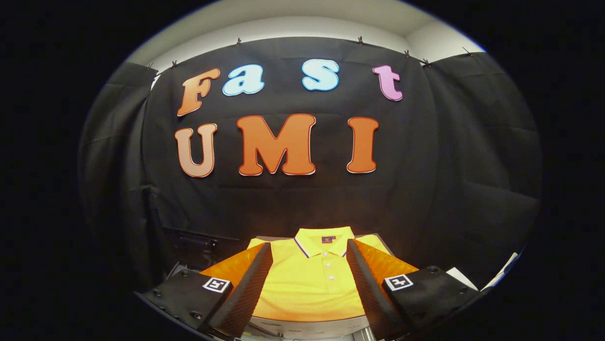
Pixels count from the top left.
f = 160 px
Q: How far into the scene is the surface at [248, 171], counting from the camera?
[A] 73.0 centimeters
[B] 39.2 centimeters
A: A
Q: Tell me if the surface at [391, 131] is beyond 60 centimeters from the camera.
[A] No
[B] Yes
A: B
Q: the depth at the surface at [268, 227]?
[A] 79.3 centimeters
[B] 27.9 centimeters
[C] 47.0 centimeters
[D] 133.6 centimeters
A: A
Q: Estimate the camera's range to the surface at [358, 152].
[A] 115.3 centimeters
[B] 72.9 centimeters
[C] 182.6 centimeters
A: B
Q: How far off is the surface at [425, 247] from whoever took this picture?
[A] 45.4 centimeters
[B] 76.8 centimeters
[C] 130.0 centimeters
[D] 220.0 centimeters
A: B
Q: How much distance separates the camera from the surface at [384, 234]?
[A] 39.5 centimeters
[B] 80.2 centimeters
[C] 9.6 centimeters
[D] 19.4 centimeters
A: B
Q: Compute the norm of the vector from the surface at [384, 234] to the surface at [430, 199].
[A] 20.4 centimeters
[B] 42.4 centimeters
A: B
